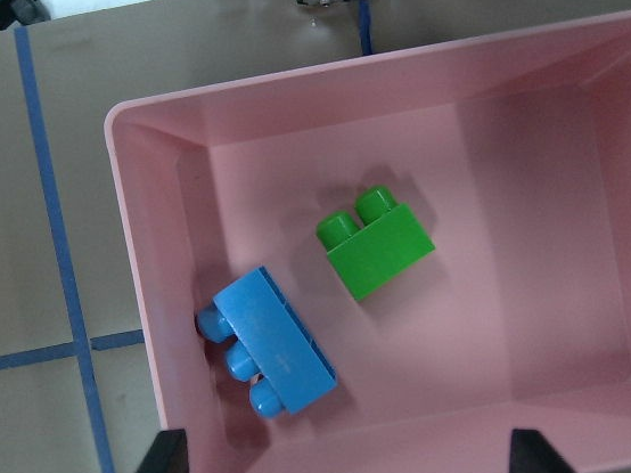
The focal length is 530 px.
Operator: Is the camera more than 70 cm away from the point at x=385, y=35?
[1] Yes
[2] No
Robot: 2
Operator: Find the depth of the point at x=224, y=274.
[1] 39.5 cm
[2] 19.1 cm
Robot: 1
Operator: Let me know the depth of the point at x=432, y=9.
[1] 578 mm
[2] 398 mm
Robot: 2
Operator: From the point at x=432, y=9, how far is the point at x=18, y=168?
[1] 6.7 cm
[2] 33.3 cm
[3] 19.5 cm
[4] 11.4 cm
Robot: 2
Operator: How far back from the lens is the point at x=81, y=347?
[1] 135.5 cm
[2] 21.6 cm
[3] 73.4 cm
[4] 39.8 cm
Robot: 4
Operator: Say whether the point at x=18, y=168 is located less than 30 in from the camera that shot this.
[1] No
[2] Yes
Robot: 2
